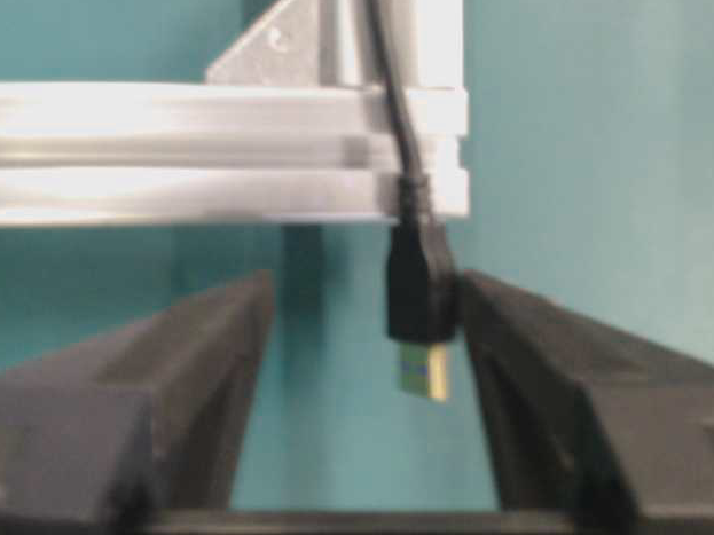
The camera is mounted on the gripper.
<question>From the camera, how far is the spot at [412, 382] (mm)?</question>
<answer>148 mm or so.</answer>
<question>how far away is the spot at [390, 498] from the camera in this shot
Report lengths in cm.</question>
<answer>It's 19.6 cm away.</answer>
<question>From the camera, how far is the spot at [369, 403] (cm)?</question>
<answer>Close to 19.5 cm.</answer>
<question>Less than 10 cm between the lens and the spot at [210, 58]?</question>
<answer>No.</answer>
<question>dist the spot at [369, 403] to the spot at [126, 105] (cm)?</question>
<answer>Just about 9.7 cm.</answer>
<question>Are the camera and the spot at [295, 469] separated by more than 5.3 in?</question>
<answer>Yes.</answer>
